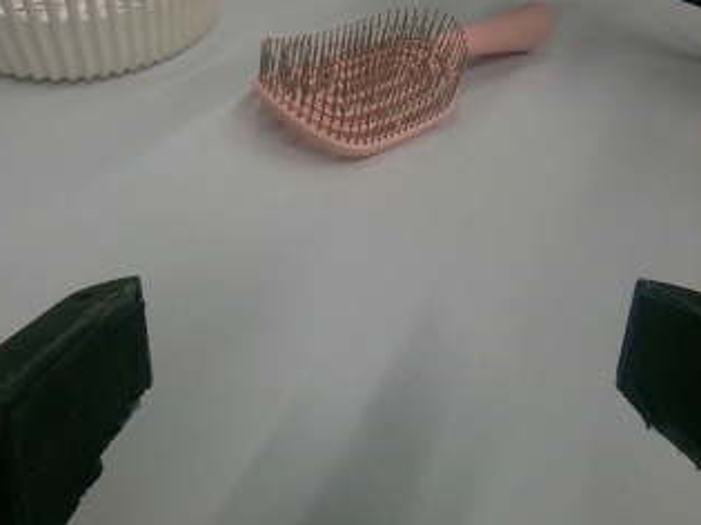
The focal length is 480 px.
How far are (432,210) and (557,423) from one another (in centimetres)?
10.2

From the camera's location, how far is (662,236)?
0.788ft

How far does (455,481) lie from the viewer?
0.15 metres

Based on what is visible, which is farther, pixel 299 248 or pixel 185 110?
pixel 185 110

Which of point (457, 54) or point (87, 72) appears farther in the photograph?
point (457, 54)

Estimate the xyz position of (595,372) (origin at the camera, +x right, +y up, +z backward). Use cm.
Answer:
(9.2, -4.2, -18.3)

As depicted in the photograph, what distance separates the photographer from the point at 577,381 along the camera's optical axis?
0.18 m

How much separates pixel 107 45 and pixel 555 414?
246 millimetres

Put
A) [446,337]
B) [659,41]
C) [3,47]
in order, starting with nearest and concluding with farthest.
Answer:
1. [446,337]
2. [3,47]
3. [659,41]

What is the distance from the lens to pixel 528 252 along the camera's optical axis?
21.7 centimetres

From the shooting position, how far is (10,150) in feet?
0.65

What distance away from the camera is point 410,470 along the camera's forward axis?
0.15 m

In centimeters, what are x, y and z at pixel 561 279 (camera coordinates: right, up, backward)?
(9.1, -0.7, -21.0)

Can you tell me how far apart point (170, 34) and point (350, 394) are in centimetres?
20.0

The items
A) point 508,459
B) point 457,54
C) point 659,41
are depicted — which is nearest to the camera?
point 508,459

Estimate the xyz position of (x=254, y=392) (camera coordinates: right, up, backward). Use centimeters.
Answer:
(-3.1, -4.2, -15.4)

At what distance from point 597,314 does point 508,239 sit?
0.05 meters

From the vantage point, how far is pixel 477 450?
0.16 meters

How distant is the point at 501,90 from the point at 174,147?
0.656 ft

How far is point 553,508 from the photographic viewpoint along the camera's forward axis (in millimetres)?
149

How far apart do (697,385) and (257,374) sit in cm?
12.2

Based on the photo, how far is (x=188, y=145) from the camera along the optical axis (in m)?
0.22
